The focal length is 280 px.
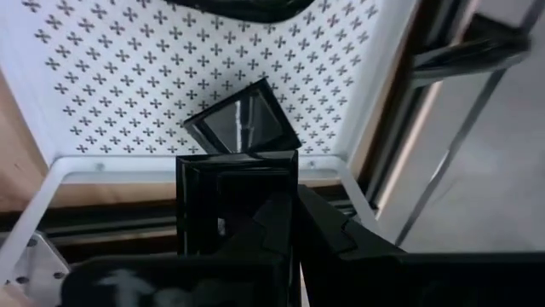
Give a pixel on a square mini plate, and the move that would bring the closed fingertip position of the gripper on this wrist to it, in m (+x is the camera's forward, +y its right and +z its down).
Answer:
(238,209), offset (0.000, -0.024, 0.004)

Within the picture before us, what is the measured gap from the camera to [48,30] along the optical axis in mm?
149

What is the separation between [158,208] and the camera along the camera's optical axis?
24.7 centimetres

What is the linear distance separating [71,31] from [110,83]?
0.033 metres

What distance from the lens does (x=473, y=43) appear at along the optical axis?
0.579ft

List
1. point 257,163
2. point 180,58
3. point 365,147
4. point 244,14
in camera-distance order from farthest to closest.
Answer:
point 365,147 > point 180,58 > point 244,14 > point 257,163

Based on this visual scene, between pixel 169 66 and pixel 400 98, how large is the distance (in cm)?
16.2

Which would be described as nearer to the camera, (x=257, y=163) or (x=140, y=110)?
(x=257, y=163)

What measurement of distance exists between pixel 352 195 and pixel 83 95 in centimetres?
20.4

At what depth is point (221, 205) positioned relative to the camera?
0.364 ft

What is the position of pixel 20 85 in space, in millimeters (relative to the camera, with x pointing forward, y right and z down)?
(164, -149, -40)

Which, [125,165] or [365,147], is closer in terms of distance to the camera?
[125,165]

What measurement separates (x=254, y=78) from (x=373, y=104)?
3.63 inches

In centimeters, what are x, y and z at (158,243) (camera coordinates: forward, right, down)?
(26.9, -10.9, 8.8)

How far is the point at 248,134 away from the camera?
19.7 centimetres

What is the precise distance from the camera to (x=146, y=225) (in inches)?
9.53

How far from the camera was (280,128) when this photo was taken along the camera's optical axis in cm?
20.0

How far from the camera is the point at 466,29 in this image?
7.26 inches
